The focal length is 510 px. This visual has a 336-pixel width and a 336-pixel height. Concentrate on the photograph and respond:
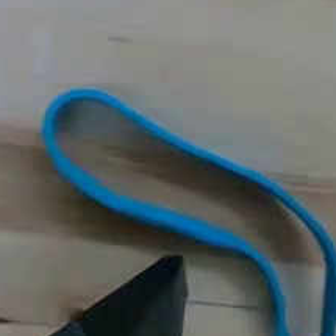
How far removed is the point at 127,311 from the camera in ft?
0.255

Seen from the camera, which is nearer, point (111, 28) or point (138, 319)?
point (138, 319)

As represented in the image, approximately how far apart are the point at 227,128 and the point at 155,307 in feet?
0.134

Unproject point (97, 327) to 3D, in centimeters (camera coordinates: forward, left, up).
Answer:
(7.3, 1.0, -2.3)

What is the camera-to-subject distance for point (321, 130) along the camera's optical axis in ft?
0.345

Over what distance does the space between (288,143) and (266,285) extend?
1.29 inches

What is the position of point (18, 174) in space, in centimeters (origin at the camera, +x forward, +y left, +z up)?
(10.3, 2.9, -0.1)

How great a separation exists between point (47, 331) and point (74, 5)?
2.62 inches

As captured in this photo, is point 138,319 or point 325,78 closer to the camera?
point 138,319

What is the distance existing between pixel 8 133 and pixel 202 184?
1.52 inches

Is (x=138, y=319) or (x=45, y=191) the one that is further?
(x=45, y=191)

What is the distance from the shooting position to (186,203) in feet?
0.349

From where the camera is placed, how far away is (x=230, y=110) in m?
0.103

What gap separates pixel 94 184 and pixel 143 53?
27 millimetres

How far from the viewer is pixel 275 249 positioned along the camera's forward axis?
0.110m

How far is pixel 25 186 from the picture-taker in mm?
103

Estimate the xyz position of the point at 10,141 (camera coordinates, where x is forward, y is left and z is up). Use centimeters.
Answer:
(10.1, 2.9, 0.5)

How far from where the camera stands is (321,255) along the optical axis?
0.112m

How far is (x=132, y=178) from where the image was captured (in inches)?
4.11

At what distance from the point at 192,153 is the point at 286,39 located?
0.030 meters

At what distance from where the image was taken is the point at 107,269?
10.8 cm
